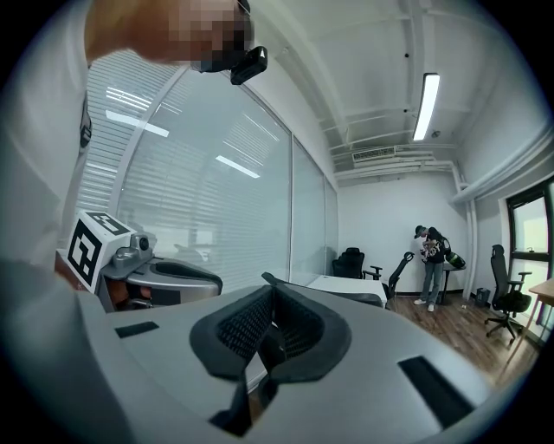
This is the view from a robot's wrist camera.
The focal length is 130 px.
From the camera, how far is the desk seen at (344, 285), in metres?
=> Somewhere near 1.304 m.
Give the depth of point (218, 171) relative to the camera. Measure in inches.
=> 23.5 in from the camera.
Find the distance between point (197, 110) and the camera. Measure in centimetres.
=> It's 48.2 cm away.
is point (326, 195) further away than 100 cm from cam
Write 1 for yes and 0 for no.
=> 1
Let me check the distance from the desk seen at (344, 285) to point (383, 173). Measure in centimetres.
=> ~250.3 cm
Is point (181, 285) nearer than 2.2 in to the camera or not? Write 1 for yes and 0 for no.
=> 0
